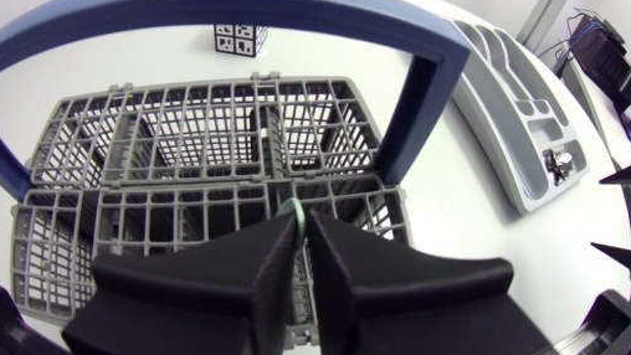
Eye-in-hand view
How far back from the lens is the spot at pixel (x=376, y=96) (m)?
0.350

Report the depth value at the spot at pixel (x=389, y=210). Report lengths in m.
0.143

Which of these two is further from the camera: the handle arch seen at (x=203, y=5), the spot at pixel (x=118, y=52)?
spot at pixel (x=118, y=52)

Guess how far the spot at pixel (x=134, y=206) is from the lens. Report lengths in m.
0.116

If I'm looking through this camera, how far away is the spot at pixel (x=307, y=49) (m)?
0.376

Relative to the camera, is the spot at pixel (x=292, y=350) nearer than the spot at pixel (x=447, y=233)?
yes

